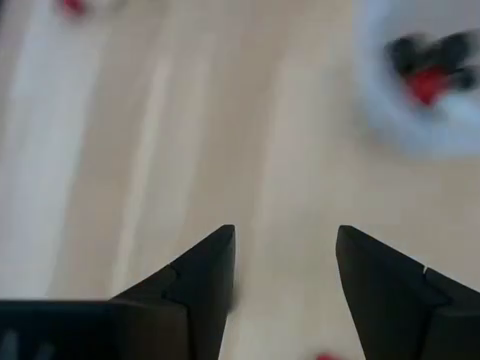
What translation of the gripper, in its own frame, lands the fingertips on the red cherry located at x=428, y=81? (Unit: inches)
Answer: Move 4 in right, 2 in up and 4 in forward.
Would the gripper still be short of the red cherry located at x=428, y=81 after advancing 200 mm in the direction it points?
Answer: Nope
